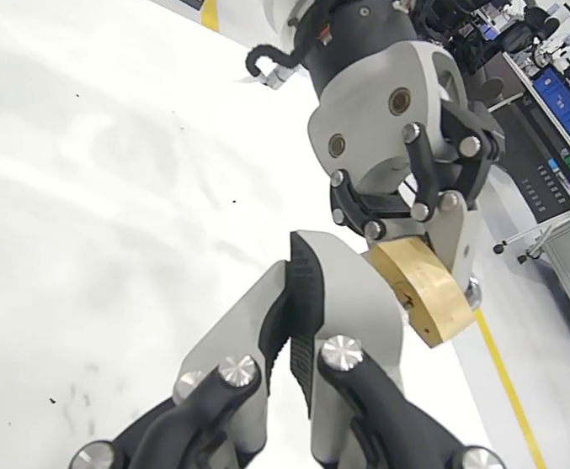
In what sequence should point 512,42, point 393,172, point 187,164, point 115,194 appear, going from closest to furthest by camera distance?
1. point 393,172
2. point 115,194
3. point 187,164
4. point 512,42

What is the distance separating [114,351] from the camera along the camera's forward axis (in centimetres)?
26.3

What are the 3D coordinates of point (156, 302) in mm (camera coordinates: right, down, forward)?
(-97, 52, 303)

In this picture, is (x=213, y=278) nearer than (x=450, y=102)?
No

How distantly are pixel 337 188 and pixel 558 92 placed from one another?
11.974ft

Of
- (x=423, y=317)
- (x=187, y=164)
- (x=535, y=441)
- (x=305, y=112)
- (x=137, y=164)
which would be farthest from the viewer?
(x=535, y=441)

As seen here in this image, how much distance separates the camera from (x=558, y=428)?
2054mm

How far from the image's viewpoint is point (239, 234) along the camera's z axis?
39.8 cm

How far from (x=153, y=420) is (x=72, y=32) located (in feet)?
1.58

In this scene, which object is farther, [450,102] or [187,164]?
[187,164]

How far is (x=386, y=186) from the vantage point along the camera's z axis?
0.674ft

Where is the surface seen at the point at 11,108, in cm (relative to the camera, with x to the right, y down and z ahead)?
(-22.9, -10.7, 33.1)

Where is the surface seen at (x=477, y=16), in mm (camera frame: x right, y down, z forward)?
(1988, -2229, 4249)

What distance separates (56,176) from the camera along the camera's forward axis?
12.50 inches

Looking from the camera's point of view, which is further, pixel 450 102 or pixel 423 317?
pixel 450 102

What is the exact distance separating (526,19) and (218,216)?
16.351 feet

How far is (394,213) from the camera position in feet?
0.66

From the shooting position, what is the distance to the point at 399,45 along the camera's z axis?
0.18 metres

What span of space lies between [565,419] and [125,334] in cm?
267.6

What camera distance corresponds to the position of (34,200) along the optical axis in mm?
295

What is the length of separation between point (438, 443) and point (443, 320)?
8.9 centimetres

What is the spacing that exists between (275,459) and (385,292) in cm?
23.6

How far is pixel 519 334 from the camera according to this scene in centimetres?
240.1
